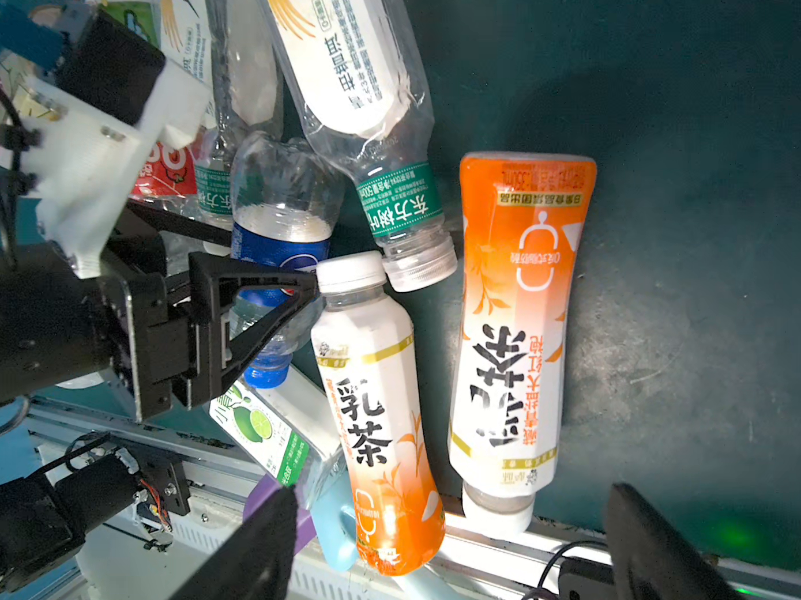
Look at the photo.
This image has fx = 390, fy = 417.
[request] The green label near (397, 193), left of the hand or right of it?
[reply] With the gripper as reference, the green label near (397, 193) sits to the left.
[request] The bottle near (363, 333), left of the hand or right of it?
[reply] With the gripper as reference, the bottle near (363, 333) sits to the left.
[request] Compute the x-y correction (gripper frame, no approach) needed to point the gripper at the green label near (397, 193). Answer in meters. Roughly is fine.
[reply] To center the green label near (397, 193) on the tool axis, the gripper moves 0.02 m left and 0.04 m up.
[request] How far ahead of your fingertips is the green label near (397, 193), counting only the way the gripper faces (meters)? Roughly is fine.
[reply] Measured along the approach axis, the fingertips are short of the green label near (397, 193) by 0.13 m.
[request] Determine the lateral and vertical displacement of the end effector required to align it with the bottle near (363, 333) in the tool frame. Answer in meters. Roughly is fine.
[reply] The sideways and vertical offset from the gripper's axis to the bottle near (363, 333) is 0.04 m left and 0.03 m down.
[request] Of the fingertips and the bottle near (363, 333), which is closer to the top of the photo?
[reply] The bottle near (363, 333) is closer to the top edge than the fingertips.
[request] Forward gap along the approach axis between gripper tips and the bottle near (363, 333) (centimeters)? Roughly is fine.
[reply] The axial distance from the jaws to the bottle near (363, 333) is 12 cm.
